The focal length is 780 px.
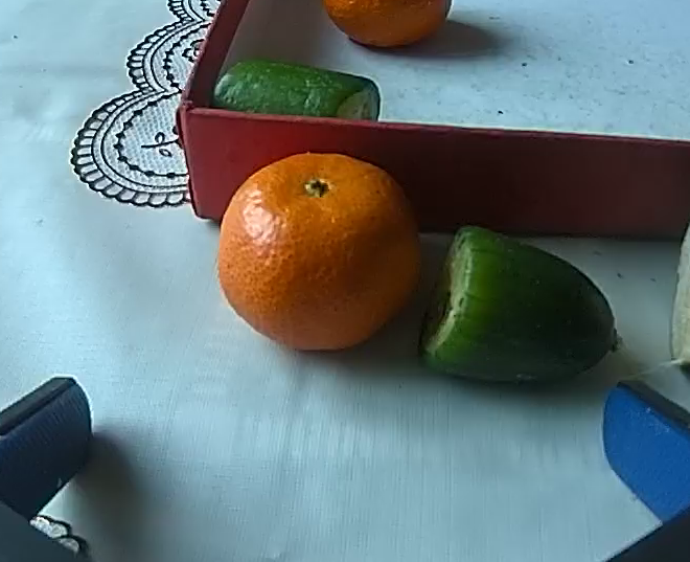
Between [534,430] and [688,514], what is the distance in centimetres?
7.5

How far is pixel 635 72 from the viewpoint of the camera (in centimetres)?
25.5

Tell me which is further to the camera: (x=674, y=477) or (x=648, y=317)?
(x=648, y=317)

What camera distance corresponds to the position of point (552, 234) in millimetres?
194

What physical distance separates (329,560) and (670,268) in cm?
11.3

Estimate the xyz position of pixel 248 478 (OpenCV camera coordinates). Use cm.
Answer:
(-1.8, 3.8, 14.4)

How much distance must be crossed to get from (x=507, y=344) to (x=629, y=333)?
4.1 centimetres

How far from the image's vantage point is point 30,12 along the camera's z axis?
0.295m

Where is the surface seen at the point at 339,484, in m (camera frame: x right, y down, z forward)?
(-0.001, 0.038, 0.144)

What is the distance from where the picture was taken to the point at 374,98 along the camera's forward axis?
0.640 feet

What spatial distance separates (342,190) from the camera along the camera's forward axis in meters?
0.156

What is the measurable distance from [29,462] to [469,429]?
8.4cm

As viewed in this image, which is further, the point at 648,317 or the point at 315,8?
the point at 315,8

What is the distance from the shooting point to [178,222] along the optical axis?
0.655 feet

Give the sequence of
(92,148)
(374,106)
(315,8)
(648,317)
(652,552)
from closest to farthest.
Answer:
(652,552), (648,317), (374,106), (92,148), (315,8)

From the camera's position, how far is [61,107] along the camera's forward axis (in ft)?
0.793

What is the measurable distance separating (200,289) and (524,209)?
0.080 metres

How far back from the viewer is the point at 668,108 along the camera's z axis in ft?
0.783

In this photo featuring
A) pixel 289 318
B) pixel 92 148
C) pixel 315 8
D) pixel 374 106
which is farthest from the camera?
pixel 315 8

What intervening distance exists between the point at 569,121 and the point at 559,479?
0.411ft

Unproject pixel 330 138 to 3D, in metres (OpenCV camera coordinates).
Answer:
(-0.003, -0.032, 0.173)

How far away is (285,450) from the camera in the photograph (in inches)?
5.88

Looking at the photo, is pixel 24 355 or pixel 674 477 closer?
pixel 674 477
